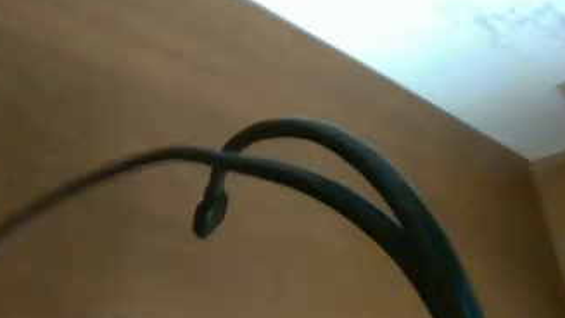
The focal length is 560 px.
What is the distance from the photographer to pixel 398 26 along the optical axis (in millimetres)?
660

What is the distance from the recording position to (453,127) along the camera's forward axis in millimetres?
863

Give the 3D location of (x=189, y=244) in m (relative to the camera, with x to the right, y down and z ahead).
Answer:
(-0.070, 0.064, 0.412)

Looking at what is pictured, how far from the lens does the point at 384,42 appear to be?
685 millimetres

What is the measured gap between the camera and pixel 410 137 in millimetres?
745

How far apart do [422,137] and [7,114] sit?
56.0 centimetres

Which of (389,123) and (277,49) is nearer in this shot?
(277,49)

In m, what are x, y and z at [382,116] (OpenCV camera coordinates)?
(0.119, -0.051, 0.711)

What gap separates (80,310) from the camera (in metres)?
0.33

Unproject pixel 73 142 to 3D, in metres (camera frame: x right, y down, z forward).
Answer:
(-0.143, -0.011, 0.367)

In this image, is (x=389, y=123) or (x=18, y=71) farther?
(x=389, y=123)

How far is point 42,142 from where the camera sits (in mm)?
350

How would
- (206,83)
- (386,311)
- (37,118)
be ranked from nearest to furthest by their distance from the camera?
(37,118)
(206,83)
(386,311)

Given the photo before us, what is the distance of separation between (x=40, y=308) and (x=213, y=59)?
0.28 m

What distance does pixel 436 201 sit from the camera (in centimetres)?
73.4

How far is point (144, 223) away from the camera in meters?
0.39

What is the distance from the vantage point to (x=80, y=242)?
1.133 ft

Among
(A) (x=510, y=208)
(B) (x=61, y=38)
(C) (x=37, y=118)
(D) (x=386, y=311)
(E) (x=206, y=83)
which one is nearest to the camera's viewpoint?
(C) (x=37, y=118)

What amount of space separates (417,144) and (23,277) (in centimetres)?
55.3

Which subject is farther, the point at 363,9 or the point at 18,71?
the point at 363,9

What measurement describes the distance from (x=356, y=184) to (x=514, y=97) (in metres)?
0.35

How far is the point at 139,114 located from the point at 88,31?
7.4 centimetres

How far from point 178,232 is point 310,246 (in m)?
0.15
